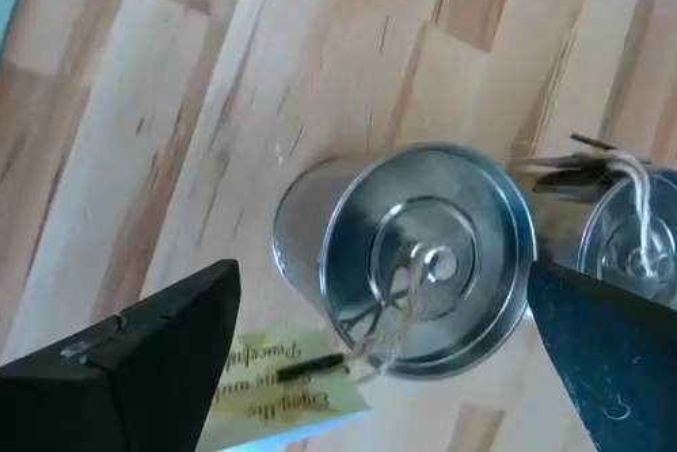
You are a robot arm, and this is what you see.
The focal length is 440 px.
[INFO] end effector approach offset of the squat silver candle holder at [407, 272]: 0.029 meters
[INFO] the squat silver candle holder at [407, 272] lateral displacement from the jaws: right 0.010 meters
